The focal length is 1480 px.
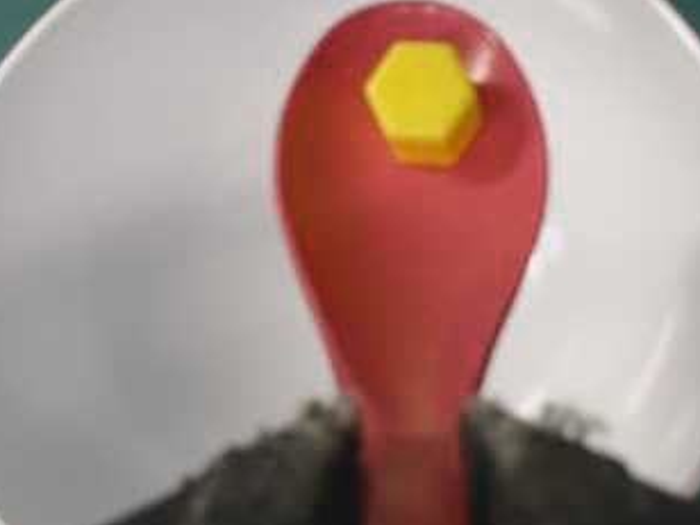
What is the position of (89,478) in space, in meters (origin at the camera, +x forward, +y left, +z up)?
(0.280, 0.050, -0.041)

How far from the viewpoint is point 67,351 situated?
11.70 inches

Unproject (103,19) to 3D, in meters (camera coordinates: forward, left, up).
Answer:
(0.299, 0.049, 0.048)

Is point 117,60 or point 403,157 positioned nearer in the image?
point 403,157

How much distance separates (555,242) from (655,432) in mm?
61

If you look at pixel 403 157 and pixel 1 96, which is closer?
pixel 403 157

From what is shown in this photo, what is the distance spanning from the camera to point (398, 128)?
18.4 cm

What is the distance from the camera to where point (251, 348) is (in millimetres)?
318

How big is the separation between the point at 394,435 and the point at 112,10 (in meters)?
0.161

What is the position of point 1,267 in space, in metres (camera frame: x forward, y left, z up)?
(0.289, 0.068, -0.001)

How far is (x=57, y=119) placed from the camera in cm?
30.0

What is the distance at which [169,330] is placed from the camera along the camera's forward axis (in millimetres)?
316

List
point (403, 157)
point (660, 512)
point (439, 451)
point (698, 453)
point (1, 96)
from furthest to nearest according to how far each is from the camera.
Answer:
point (1, 96)
point (698, 453)
point (403, 157)
point (439, 451)
point (660, 512)

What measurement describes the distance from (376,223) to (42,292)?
0.132 m

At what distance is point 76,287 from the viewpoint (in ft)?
0.997

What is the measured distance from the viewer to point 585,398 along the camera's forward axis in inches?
11.37

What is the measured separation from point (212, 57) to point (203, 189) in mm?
29

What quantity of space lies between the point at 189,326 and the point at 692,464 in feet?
0.399

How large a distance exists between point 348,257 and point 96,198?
0.461 ft

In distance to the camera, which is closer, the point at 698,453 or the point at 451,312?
the point at 451,312

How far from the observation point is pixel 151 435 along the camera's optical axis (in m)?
0.300

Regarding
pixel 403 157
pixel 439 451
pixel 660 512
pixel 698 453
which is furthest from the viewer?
pixel 698 453

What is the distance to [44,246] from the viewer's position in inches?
11.77
